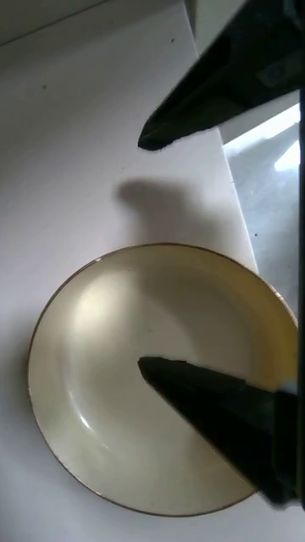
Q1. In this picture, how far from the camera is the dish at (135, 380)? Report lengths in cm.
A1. Around 17.0 centimetres.

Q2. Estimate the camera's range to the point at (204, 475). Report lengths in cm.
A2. Around 16.0 centimetres.

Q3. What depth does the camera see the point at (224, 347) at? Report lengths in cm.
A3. Around 16.4 centimetres.

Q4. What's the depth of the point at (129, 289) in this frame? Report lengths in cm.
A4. Around 16.7 centimetres.

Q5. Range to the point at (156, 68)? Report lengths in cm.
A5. Around 16.0 centimetres.

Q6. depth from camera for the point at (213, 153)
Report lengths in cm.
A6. Around 16.3 centimetres.

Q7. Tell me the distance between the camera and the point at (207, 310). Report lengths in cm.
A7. Around 16.3 centimetres.

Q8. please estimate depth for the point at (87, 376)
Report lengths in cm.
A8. Around 17.0 centimetres.

